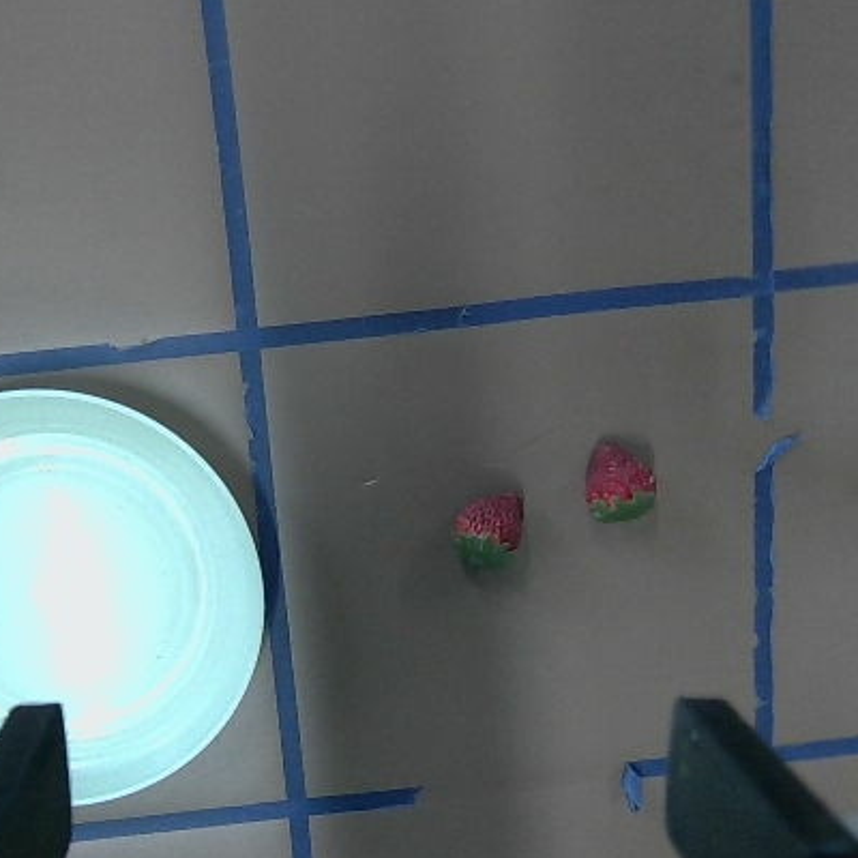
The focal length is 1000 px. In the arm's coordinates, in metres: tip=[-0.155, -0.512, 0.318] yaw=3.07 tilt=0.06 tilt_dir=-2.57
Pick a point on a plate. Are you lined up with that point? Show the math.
Plate: at (41, 548)
Going straight down, the gripper lands at: (304, 453)
Error right in the picture ≈ -0.123 m
Error up in the picture ≈ -0.041 m
Picture right, in the arm's axes = (cos(yaw), sin(yaw)) = (cos(3.07), sin(3.07)) = (-0.997, 0.072)
Picture up, in the arm's axes = (-sin(yaw), cos(yaw)) = (-0.072, -0.997)
Move = error right × picture right + error up × picture up = -0.123 × (-0.997, 0.072) + (-0.041) × (-0.072, -0.997) = (0.126, 0.032) m
Target = tip + move = (-0.155, -0.512) + (0.126, 0.032) = (-0.029, -0.480) m
Distance to move = √(0.126² + 0.032²) = 0.130 m
Lined up (within 0.02 m)? 0.130 ≥ 0.02, so no
